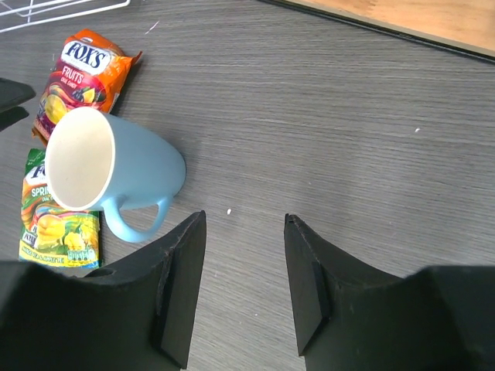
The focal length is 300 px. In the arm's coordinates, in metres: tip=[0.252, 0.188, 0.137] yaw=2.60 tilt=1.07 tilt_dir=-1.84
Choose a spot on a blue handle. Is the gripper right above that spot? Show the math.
Blue handle: pixel (117, 226)
Spot straight below the gripper: (308, 224)
Gap right in the picture ≈ -0.115 m
Gap up in the picture ≈ -0.003 m
Picture right, in the arm's axes = (cos(yaw), sin(yaw)) = (cos(2.60), sin(2.60)) = (-0.857, 0.516)
Picture up, in the arm's axes = (-sin(yaw), cos(yaw)) = (-0.516, -0.857)
Move = gap right × picture right + gap up × picture up = -0.115 × (-0.857, 0.516) + (-0.003) × (-0.516, -0.857) = (0.100, -0.057) m
Goal = tip + move = (0.252, 0.188) + (0.100, -0.057) = (0.352, 0.131) m
Length of the move = √(0.100² + (-0.057)²) = 0.115 m
Lined up (within 0.02 m)? 0.115 ≥ 0.02, so no
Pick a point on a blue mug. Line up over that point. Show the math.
Blue mug: pixel (119, 179)
Spot straight below the gripper: (308, 224)
Gap right in the picture ≈ -0.116 m
Gap up in the picture ≈ 0.032 m
Picture right, in the arm's axes = (cos(yaw), sin(yaw)) = (cos(2.60), sin(2.60)) = (-0.857, 0.516)
Picture up, in the arm's axes = (-sin(yaw), cos(yaw)) = (-0.516, -0.857)
Move = gap right × picture right + gap up × picture up = -0.116 × (-0.857, 0.516) + 0.032 × (-0.516, -0.857) = (0.083, -0.087) m
Goal = tip + move = (0.252, 0.188) + (0.083, -0.087) = (0.335, 0.101) m
Length of the move = √(0.083² + (-0.087)²) = 0.120 m
Lined up already (within 0.02 m)? 0.120 ≥ 0.02, so no
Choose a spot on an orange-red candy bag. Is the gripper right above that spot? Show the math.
Orange-red candy bag: pixel (91, 69)
Spot straight below the gripper: (308, 224)
Gap right in the picture ≈ -0.229 m
Gap up in the picture ≈ 0.171 m
Picture right, in the arm's axes = (cos(yaw), sin(yaw)) = (cos(2.60), sin(2.60)) = (-0.857, 0.516)
Picture up, in the arm's axes = (-sin(yaw), cos(yaw)) = (-0.516, -0.857)
Move = gap right × picture right + gap up × picture up = -0.229 × (-0.857, 0.516) + 0.171 × (-0.516, -0.857) = (0.108, -0.265) m
Goal = tip + move = (0.252, 0.188) + (0.108, -0.265) = (0.360, -0.077) m
Length of the move = √(0.108² + (-0.265)²) = 0.286 m
Lined up (within 0.02 m)? 0.286 ≥ 0.02, so no
